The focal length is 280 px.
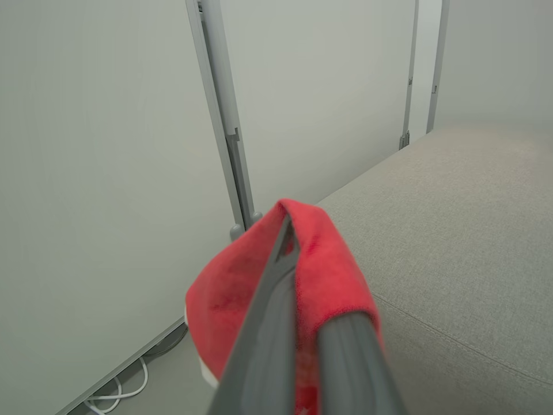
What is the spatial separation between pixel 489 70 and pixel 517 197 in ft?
2.923

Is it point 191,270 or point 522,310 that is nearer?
point 522,310

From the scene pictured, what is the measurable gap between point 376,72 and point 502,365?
1.088 m

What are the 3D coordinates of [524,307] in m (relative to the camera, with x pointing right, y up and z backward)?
(0.324, -0.133, -0.327)

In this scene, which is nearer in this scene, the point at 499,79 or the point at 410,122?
the point at 499,79

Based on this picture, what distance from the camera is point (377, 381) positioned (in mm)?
49

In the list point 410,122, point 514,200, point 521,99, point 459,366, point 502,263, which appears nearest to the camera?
point 459,366

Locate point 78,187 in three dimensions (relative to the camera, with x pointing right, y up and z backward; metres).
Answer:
(-0.349, 0.037, -0.532)

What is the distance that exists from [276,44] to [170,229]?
536 millimetres

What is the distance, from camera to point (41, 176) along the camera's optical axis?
0.491 metres

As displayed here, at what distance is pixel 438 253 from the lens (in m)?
0.426

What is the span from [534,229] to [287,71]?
689mm

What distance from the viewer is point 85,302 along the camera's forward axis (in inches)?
23.58

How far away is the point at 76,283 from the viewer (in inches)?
22.65

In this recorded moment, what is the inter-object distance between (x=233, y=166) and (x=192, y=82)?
229mm

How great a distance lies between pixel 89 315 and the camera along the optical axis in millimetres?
611

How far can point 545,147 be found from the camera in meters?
0.755

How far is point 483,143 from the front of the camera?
0.790 metres

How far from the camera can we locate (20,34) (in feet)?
1.372

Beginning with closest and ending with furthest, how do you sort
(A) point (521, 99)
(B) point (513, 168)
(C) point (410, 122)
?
1. (B) point (513, 168)
2. (A) point (521, 99)
3. (C) point (410, 122)

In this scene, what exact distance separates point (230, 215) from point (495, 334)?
0.639 metres

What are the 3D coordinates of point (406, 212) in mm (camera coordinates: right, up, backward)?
(259, -10, -533)
